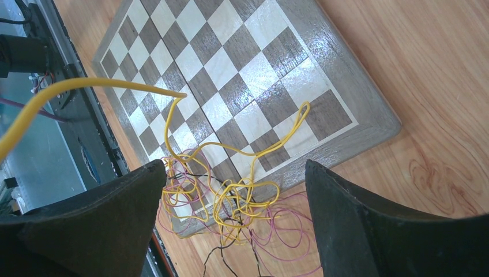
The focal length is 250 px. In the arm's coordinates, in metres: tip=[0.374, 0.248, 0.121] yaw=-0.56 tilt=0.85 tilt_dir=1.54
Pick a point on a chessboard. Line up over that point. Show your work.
Chessboard: at (254, 55)
Where the gripper would land: (282, 143)
Error right in the picture ~ -0.028 m
Error up in the picture ~ 0.077 m
Picture right, in the arm's axes = (cos(yaw), sin(yaw)) = (cos(-0.56), sin(-0.56)) = (0.847, -0.531)
Picture up, in the arm's axes = (-sin(yaw), cos(yaw)) = (0.531, 0.847)
Move = error right * picture right + error up * picture up = -0.028 * (0.847, -0.531) + 0.077 * (0.531, 0.847) = (0.017, 0.080) m
New position = tip + move = (0.374, 0.248) + (0.017, 0.080) = (0.391, 0.328) m
Distance to move = sqrt(0.017**2 + 0.080**2) = 0.082 m
Already lined up (within 0.02 m)? 0.082 >= 0.02, so no
